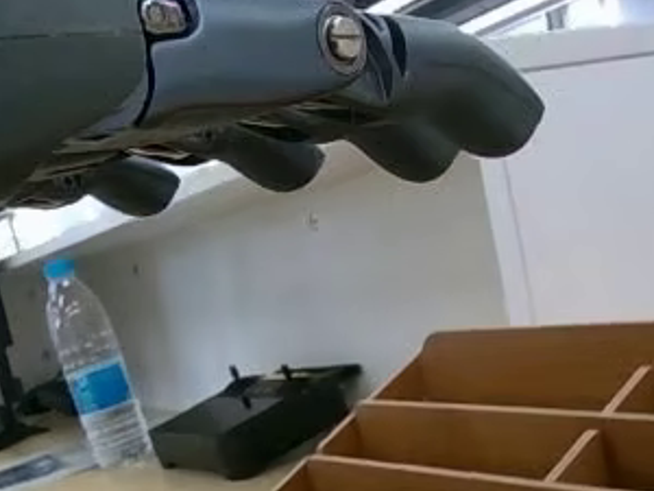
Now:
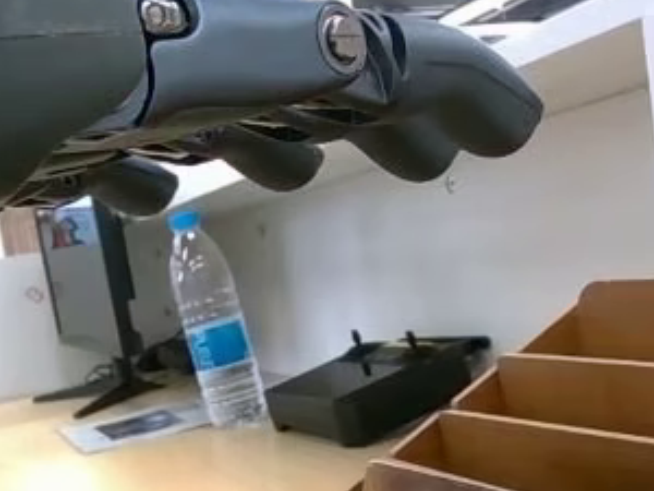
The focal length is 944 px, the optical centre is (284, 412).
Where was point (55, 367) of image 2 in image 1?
out of view
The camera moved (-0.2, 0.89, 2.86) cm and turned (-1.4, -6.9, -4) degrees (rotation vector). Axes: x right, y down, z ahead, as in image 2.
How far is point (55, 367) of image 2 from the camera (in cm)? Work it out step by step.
Match in image 1: out of view, so can't triangulate
Estimated depth ~ 139.1 cm
